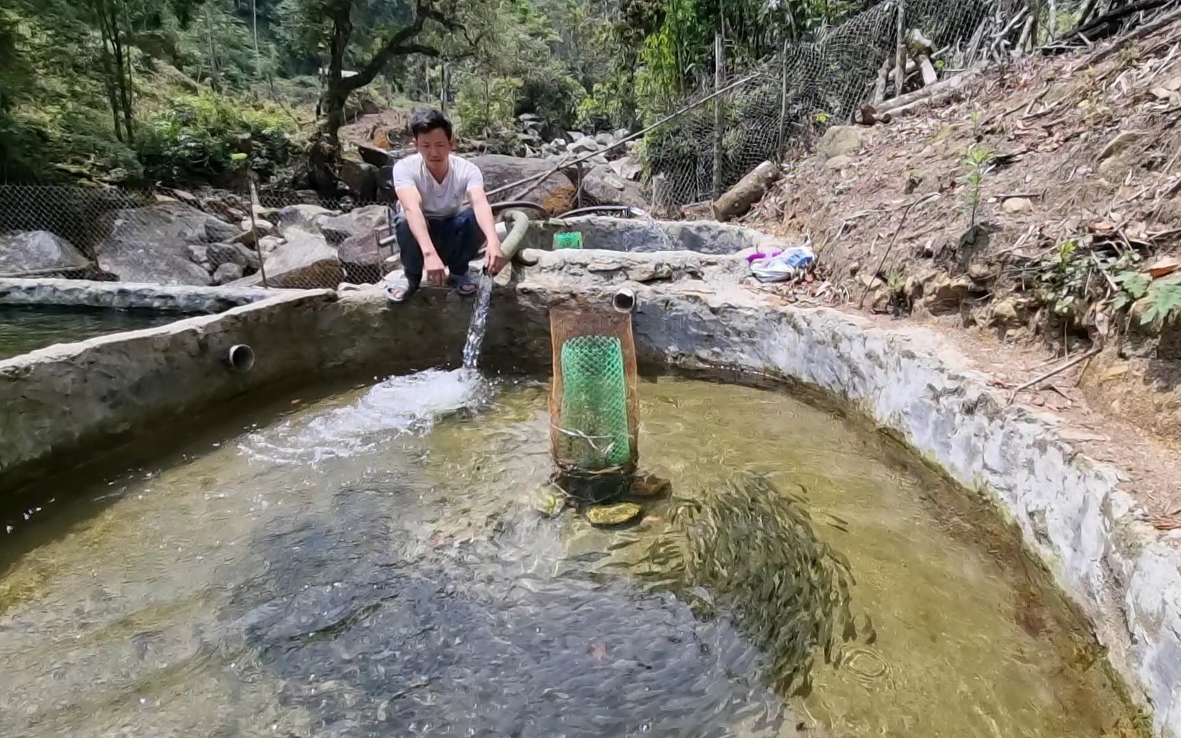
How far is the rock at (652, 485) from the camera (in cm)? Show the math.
Edge pixels: (630, 484), (669, 487)
True size ≈ 16.3 cm
Size in pixels = sqrt((669 - 630)^2 + (487 - 484)^2) = 39 px
Focal length ≈ 680 px
Distance from the camera = focal length * true size / size in pixels = 680 * 16.3 / 39 = 284.2 cm
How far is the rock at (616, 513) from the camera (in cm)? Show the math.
Edge pixels: (585, 517), (642, 509)
True size ≈ 21.8 cm
Size in pixels = sqrt((642 - 585)^2 + (517 - 509)^2) = 58 px
Distance from the camera = focal length * true size / size in pixels = 680 * 21.8 / 58 = 255.6 cm
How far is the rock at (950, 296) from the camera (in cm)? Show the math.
Edge pixels: (923, 294), (969, 294)
True size ≈ 22.7 cm
Size in pixels = 969 - 923 = 46 px
Distance from the camera = focal length * true size / size in pixels = 680 * 22.7 / 46 = 335.6 cm
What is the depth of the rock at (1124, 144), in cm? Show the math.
Edge pixels: (1095, 161), (1141, 131)
True size ≈ 26.9 cm
Size in pixels = sqrt((1141 - 1095)^2 + (161 - 131)^2) = 55 px
Distance from the camera = focal length * true size / size in pixels = 680 * 26.9 / 55 = 332.6 cm
